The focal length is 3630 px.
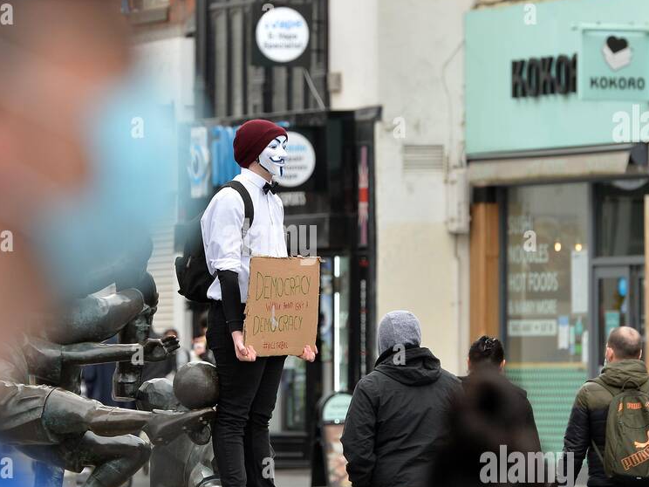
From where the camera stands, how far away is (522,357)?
4190 centimetres

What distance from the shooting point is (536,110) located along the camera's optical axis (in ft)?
134

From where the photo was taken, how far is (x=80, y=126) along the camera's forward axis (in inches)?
115

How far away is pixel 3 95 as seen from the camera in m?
2.88

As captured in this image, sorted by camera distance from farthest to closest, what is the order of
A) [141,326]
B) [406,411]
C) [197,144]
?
1. [406,411]
2. [141,326]
3. [197,144]

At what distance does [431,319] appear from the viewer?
42923mm

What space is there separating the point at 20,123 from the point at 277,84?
4352 centimetres

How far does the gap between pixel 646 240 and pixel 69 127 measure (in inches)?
1415

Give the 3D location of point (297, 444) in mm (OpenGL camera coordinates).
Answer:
(-332, -2510, -45319)

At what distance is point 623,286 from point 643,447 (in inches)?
844

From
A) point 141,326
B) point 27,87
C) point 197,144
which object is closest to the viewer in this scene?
point 27,87

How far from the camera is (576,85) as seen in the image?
39755 millimetres

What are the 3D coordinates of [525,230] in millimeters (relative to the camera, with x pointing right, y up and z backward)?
(2311, 145, -41794)

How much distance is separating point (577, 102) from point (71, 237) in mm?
36950

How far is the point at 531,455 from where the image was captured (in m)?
4.55

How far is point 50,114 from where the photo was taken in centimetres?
291

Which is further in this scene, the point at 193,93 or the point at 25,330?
the point at 193,93

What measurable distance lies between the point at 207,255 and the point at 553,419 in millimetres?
27930

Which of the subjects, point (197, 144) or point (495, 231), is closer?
point (197, 144)

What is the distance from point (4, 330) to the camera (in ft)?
9.82

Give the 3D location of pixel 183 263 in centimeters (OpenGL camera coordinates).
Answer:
(-37, -5, -960)

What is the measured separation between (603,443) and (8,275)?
51.4ft

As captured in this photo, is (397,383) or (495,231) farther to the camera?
(495,231)
